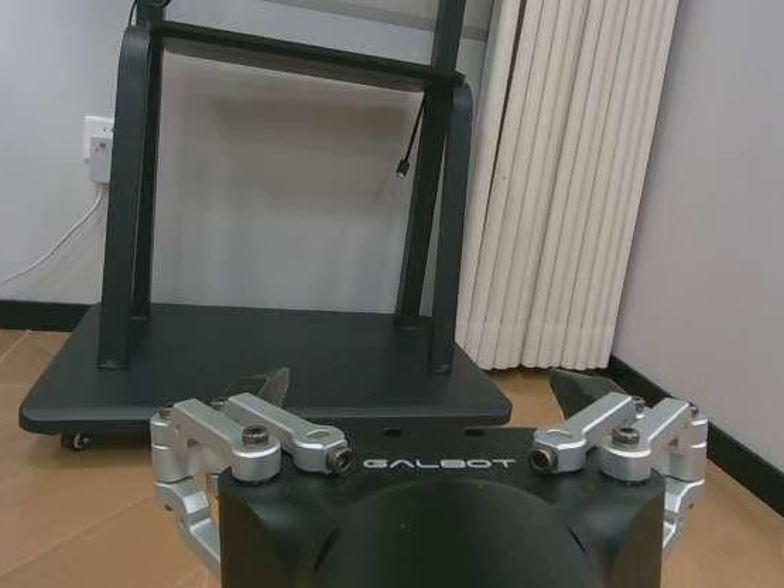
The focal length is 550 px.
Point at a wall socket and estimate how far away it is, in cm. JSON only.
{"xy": [96, 127], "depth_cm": 102.3}
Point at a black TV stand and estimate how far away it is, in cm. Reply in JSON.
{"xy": [137, 355], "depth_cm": 86.2}
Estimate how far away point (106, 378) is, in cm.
78.3
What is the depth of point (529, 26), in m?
1.020
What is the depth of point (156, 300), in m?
1.108
